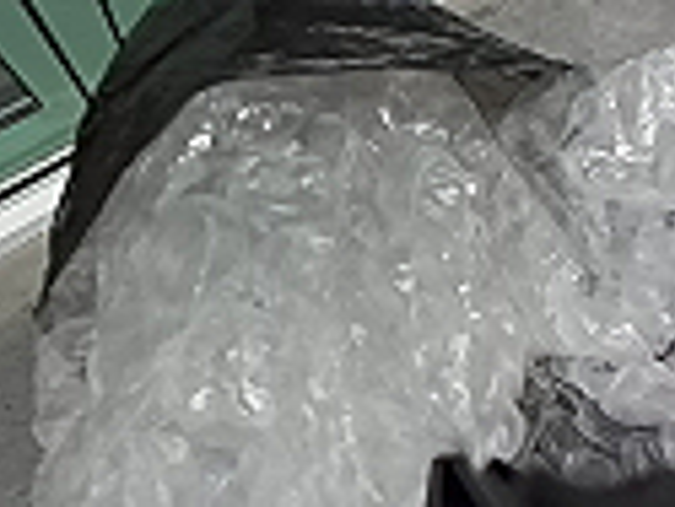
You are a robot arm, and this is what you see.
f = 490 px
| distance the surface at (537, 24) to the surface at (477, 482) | 1052mm |
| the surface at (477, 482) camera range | 98mm |
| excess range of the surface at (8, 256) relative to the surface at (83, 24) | 154mm |
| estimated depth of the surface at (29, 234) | 736mm |
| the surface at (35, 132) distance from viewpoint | 710mm |
